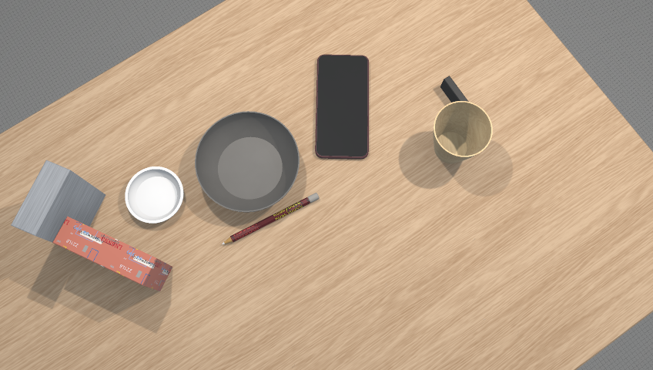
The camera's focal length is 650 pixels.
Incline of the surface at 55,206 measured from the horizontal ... 89 degrees
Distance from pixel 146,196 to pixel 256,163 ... 15.3 centimeters
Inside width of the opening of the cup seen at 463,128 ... 7.1 centimeters
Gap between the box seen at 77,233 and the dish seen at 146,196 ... 3.6 centimeters
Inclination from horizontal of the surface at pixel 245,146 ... 0 degrees
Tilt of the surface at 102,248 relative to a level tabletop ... 0 degrees
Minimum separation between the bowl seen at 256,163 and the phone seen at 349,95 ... 3.2 centimeters
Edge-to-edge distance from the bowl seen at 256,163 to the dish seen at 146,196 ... 2.9 centimeters
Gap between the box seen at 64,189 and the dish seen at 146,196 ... 3.1 centimeters
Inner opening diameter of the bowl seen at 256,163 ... 13.4 centimeters
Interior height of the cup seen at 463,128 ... 7.8 centimeters
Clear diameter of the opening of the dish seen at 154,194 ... 7.0 centimeters
